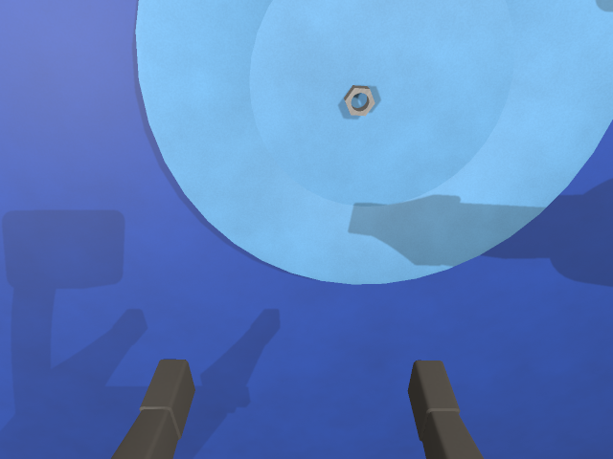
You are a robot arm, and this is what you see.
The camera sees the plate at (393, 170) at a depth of 21.0 cm.
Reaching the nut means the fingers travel 2.9 cm right, 5.4 cm up and 11.5 cm forward.
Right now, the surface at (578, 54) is 18.7 cm from the gripper tips.
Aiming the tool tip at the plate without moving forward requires 4.8 cm right and 1.8 cm up.
